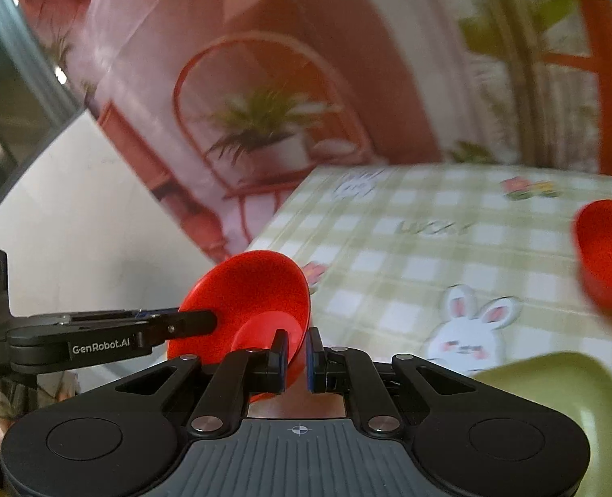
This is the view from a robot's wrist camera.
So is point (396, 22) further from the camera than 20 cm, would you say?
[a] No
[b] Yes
[b] Yes
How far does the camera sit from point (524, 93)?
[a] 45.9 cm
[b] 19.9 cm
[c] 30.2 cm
[c] 30.2 cm
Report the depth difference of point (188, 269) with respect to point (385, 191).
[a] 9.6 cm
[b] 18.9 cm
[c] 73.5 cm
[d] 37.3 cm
[c] 73.5 cm
